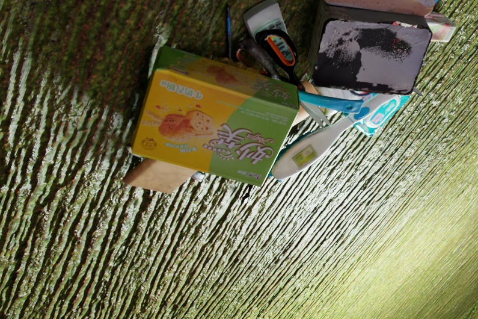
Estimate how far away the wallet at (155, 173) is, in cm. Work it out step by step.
Edge pixels: (123, 180), (196, 171)
Actual size across the view ~ 12.1 cm
Apparent size = sqrt((196 - 123)**2 + (180 - 171)**2) = 74 px
Focal length ~ 550 px
Depth = focal length * actual size / apparent size = 550 * 12.1 / 74 = 89.9 cm
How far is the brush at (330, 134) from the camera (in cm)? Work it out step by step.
Edge pixels: (271, 175), (394, 94)
Actual size across the view ~ 27.8 cm
Apparent size = sqrt((394 - 271)**2 + (175 - 94)**2) = 147 px
Depth = focal length * actual size / apparent size = 550 * 27.8 / 147 = 104.0 cm
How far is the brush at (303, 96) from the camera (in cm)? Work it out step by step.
Edge pixels: (216, 59), (360, 106)
Actual size across the view ~ 23.2 cm
Apparent size = sqrt((360 - 216)**2 + (106 - 59)**2) = 151 px
Depth = focal length * actual size / apparent size = 550 * 23.2 / 151 = 84.5 cm
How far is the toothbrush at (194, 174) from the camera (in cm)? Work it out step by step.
Edge pixels: (127, 150), (204, 178)
Actual size across the view ~ 13.9 cm
Apparent size = sqrt((204 - 127)**2 + (178 - 150)**2) = 82 px
Depth = focal length * actual size / apparent size = 550 * 13.9 / 82 = 93.2 cm
